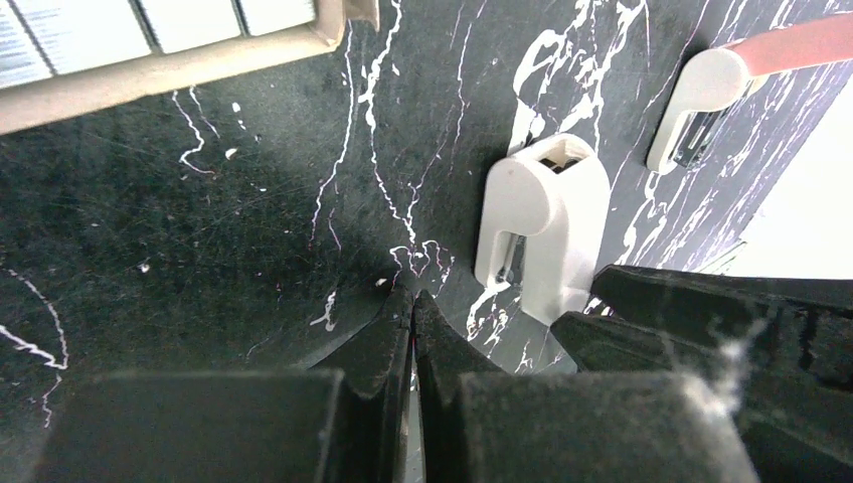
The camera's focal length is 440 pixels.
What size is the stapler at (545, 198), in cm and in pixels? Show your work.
True size ≈ 6.3 cm
Endpoints: (525, 312), (558, 134)
Apparent size = √((558 - 525)² + (312 - 134)²) = 181 px
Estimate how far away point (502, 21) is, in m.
0.112
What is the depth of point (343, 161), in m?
0.105
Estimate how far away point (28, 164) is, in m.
0.067
